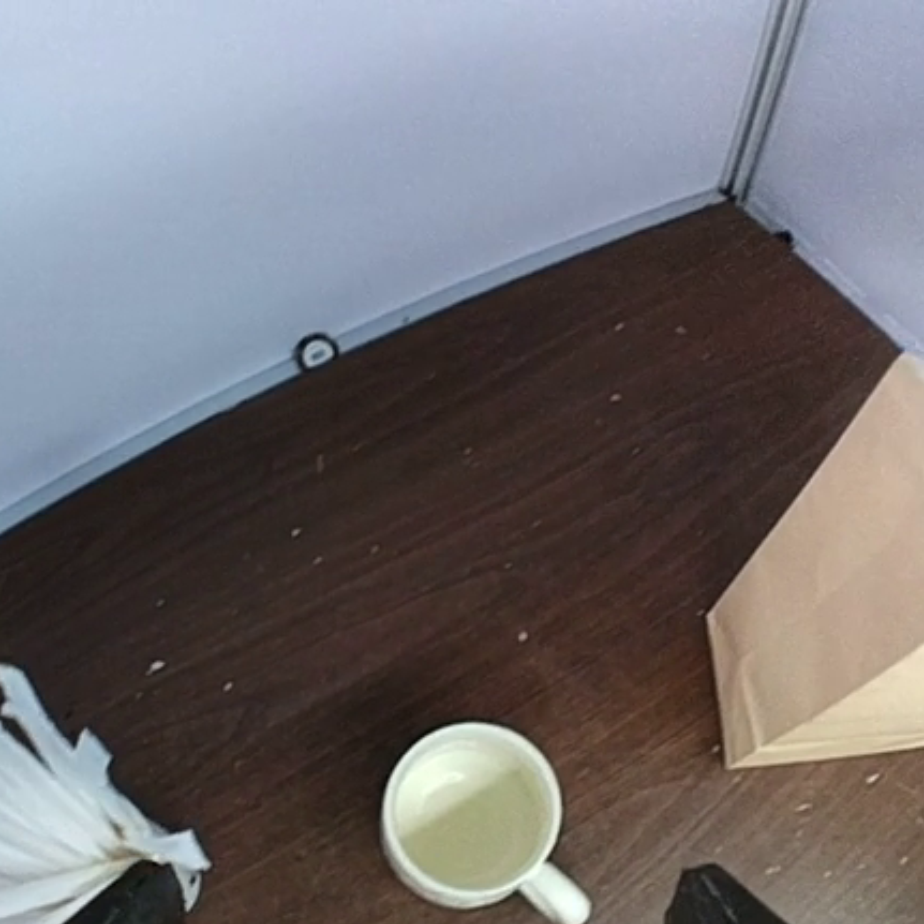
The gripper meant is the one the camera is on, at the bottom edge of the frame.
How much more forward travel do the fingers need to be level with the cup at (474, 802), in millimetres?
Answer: 249 millimetres from the fingertips.
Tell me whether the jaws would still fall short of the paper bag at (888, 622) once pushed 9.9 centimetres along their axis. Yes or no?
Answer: Yes
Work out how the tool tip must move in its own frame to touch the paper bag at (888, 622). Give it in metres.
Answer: You'd move 0.196 metres right, 0.054 metres down and 0.162 metres forward.
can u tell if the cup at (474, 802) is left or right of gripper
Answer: Right.
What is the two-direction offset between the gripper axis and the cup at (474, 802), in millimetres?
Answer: The in-plane displacement from the gripper axis to the cup at (474, 802) amounts to 29 millimetres right and 231 millimetres down.
